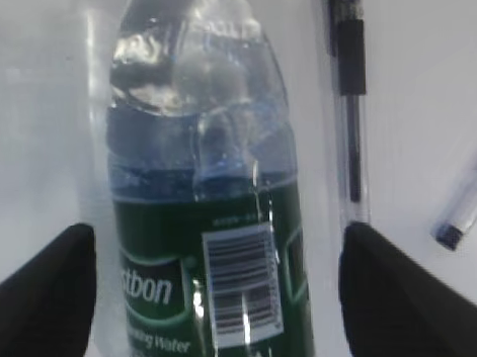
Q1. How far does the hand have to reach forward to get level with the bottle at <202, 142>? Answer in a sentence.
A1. The remaining forward travel before the fingers are even with the bottle at <202, 142> is 25mm.

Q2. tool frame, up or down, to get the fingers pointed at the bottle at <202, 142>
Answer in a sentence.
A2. To aim directly at the bottle at <202, 142>, the end effector must shift, in its own frame, up.

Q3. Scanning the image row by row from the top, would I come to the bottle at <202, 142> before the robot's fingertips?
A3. Yes.

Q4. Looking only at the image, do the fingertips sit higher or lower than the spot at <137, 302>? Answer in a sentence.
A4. The fingertips are higher in the image.

